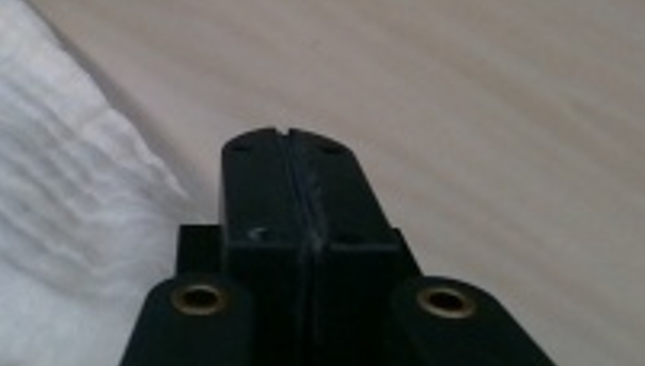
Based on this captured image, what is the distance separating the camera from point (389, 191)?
0.219 metres

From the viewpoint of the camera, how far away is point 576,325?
8.02 inches

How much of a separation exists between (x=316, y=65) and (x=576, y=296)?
0.106 meters

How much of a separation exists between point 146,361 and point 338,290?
0.025 meters

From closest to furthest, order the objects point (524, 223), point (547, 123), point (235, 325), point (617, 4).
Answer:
1. point (235, 325)
2. point (524, 223)
3. point (547, 123)
4. point (617, 4)

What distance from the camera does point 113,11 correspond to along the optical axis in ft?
0.803

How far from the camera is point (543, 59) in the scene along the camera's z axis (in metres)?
0.256

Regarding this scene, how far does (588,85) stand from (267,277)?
0.663 feet

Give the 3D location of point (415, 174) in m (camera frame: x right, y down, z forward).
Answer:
(0.028, -0.003, 0.223)

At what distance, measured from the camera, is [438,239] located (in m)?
0.212

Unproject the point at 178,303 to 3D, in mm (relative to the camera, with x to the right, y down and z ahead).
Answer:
(-15, 12, 71)

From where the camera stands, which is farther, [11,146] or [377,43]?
[377,43]

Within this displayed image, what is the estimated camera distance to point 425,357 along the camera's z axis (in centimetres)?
6.5

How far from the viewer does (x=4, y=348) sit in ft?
0.530

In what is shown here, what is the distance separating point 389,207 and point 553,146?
0.060 metres

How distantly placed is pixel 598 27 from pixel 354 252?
222 millimetres

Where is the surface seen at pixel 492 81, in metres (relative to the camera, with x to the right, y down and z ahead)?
(0.057, -0.035, 0.248)

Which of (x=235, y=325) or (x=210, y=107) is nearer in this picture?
(x=235, y=325)

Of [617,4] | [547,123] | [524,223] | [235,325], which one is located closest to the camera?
[235,325]

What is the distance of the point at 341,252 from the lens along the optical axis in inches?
3.10

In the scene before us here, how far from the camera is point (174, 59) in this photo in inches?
9.29

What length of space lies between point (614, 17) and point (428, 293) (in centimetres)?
23.1
